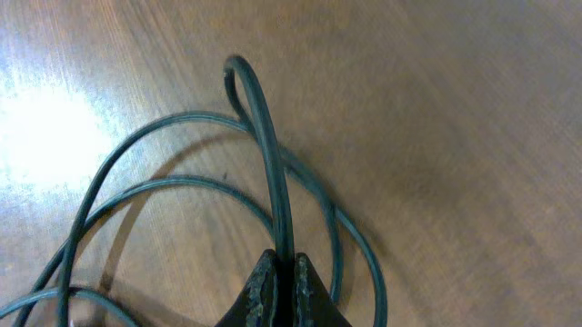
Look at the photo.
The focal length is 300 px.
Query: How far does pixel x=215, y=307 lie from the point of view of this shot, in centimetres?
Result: Roughly 17.1 centimetres.
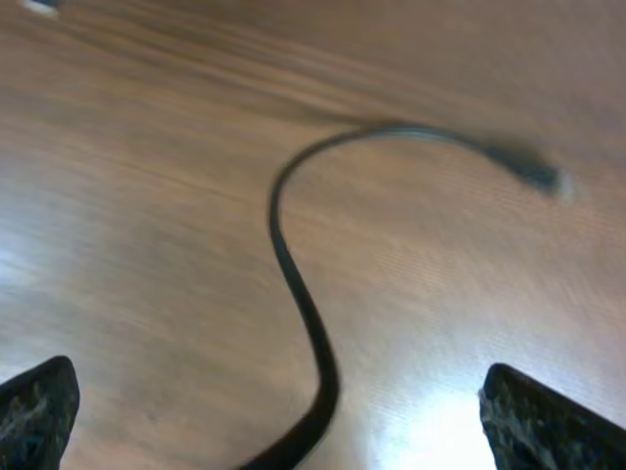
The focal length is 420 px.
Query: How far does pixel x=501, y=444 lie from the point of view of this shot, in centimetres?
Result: Roughly 9.1 centimetres.
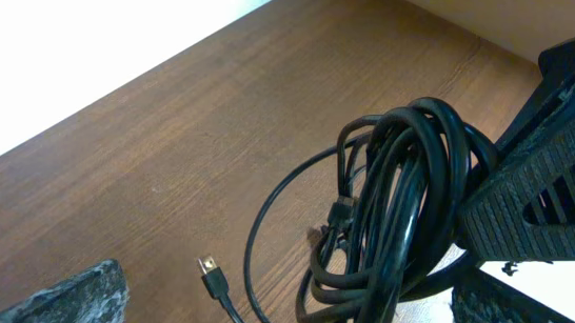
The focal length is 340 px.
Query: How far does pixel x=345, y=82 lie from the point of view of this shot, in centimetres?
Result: Roughly 61.9 centimetres.
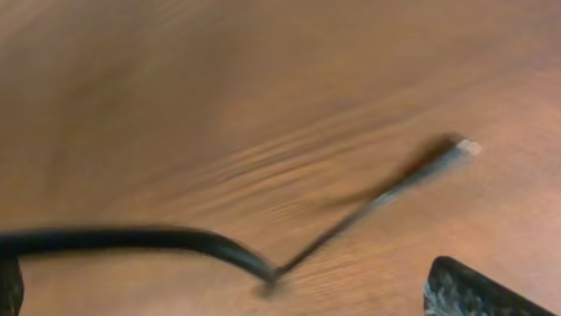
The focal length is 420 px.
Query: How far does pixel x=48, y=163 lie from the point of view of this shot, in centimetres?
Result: Roughly 41.9 centimetres.
